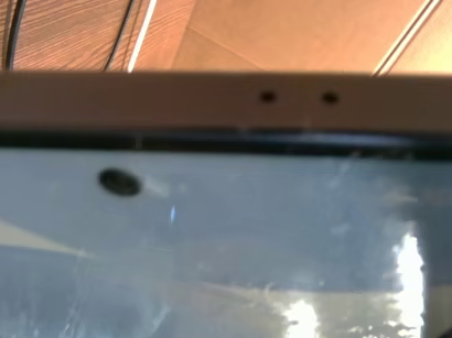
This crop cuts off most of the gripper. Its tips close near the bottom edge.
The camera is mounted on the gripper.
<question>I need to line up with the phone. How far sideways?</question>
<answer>left: 0.3 centimeters</answer>
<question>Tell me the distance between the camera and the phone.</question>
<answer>4.8 centimeters</answer>
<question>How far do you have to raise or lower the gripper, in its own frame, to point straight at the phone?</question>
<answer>up: 4.7 centimeters</answer>
